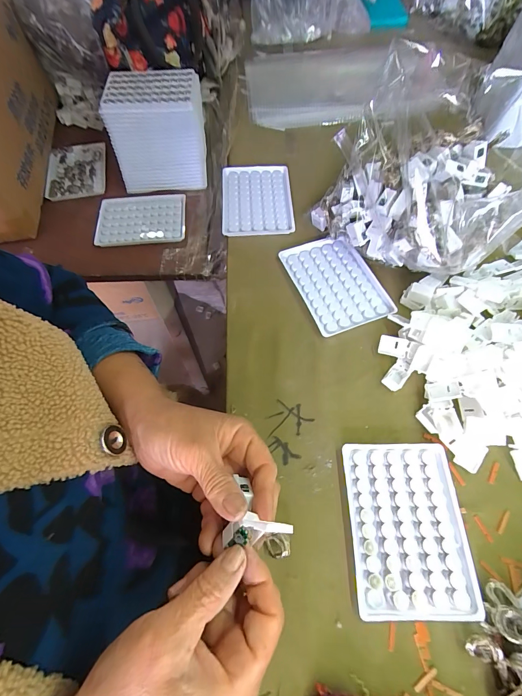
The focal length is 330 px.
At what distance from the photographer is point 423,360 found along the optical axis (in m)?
0.33

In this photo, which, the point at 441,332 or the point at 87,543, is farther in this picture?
the point at 441,332

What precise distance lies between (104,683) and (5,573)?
0.09m

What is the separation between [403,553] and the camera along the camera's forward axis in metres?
0.27

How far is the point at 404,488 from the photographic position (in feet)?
0.94

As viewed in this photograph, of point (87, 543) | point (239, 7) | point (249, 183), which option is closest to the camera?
point (87, 543)

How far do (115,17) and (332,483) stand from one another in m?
0.67

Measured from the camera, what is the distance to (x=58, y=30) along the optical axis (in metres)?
0.52

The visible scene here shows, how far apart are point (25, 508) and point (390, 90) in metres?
0.46

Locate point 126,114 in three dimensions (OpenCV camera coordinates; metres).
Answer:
(-0.179, -0.310, 0.433)

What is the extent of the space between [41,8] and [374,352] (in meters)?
0.74

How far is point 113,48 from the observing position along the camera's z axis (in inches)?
18.39

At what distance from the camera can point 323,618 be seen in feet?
0.83

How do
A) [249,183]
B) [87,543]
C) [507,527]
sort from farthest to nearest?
[249,183] → [507,527] → [87,543]

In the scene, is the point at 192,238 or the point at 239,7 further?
the point at 239,7

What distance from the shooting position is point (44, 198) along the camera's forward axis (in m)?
0.51

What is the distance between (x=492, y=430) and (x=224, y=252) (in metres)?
0.38

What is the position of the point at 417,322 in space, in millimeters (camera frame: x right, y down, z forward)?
(160, -26, 333)

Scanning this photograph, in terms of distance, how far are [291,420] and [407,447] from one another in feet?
0.36

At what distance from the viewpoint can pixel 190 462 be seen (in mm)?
228

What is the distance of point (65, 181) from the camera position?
1.714 feet

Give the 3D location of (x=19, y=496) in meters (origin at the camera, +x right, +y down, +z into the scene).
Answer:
(-0.158, 0.098, 0.213)
